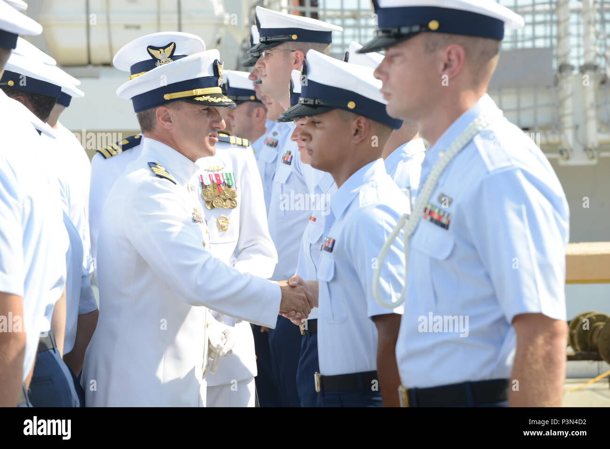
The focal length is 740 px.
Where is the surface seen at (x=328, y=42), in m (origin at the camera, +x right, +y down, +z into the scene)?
(0.13, -0.98, 3.98)

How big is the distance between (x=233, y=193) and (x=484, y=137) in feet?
5.48

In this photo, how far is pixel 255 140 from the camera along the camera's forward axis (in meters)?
5.50

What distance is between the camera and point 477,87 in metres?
1.52

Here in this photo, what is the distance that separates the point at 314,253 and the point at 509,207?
4.41 ft

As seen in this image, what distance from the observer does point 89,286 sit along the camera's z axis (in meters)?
2.60

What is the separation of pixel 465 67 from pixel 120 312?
128 centimetres

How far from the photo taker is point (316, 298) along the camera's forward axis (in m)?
2.52

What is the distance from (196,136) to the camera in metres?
2.53

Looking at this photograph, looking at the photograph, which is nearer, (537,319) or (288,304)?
(537,319)

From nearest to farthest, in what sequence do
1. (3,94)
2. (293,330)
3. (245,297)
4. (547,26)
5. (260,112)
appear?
(3,94)
(245,297)
(293,330)
(260,112)
(547,26)

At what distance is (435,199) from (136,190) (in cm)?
108

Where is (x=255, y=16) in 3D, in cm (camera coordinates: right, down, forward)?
(-27, -116, 413)

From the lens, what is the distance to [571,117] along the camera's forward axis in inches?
307

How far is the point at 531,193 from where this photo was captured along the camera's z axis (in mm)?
1330

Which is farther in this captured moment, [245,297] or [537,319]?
[245,297]

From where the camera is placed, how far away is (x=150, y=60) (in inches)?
108

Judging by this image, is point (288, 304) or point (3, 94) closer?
point (3, 94)

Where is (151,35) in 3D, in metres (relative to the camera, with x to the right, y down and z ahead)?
(-0.58, -0.71, 2.78)

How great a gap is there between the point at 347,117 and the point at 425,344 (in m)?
0.93

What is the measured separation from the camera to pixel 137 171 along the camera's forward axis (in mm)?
2312

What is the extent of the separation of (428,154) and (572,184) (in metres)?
6.88

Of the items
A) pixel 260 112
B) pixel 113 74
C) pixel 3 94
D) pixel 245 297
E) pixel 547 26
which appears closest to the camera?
pixel 3 94
